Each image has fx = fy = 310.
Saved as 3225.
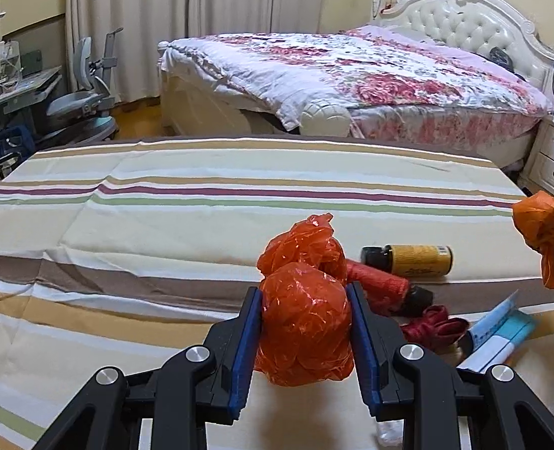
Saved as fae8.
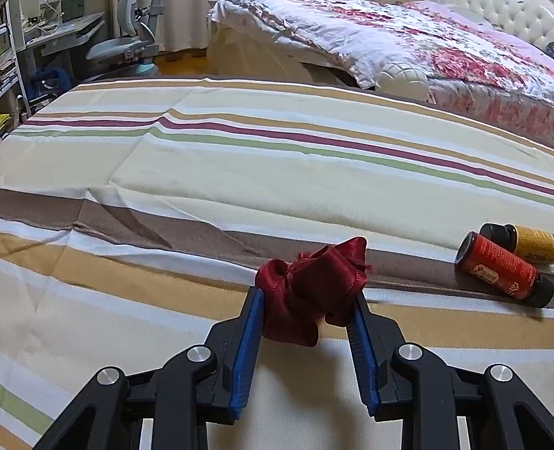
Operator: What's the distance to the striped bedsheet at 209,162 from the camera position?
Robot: 228 mm.
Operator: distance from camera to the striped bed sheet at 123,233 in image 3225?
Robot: 257 mm.
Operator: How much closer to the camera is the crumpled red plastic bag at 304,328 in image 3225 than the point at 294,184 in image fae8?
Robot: 117 mm.
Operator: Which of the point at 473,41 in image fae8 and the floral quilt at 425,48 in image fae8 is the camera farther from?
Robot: The point at 473,41 in image fae8.
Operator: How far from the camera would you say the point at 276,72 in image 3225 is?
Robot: 671 mm.
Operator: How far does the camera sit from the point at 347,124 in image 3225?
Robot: 525 mm.
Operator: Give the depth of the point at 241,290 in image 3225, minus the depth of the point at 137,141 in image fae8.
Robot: -32 mm.
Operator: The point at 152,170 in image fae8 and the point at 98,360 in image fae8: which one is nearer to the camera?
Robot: The point at 98,360 in image fae8.
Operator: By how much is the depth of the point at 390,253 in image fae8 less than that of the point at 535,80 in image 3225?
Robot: 1183 mm.
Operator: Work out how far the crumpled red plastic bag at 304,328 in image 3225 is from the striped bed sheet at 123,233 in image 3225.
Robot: 220 mm.
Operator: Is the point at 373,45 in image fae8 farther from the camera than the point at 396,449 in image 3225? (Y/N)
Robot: Y.
